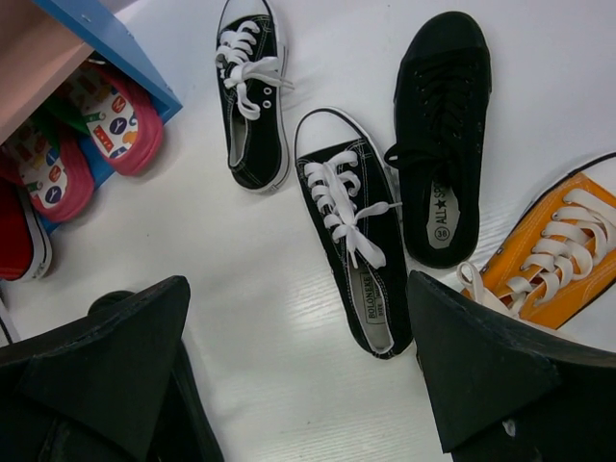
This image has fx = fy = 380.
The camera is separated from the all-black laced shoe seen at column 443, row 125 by 0.306 metres.
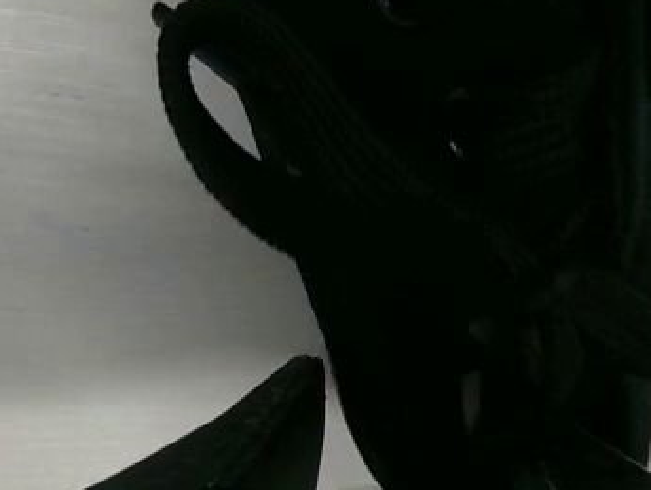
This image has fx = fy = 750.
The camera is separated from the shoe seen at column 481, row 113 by 0.090 metres.
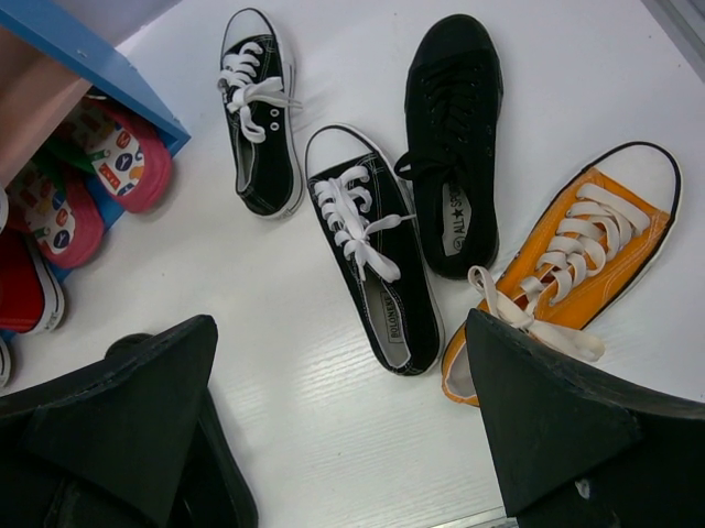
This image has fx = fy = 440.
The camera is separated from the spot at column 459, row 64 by 0.380 metres.
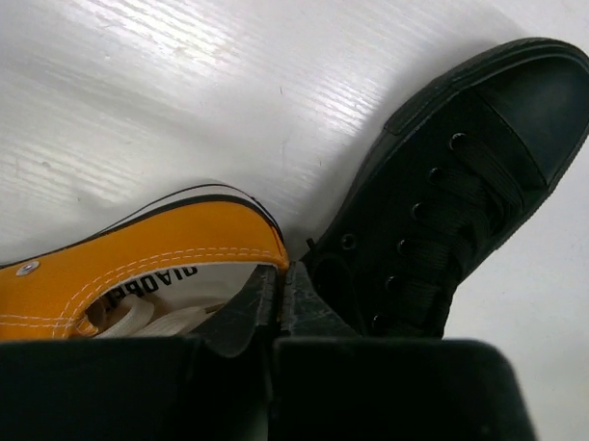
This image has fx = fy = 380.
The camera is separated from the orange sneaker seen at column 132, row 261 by 0.164 metres.
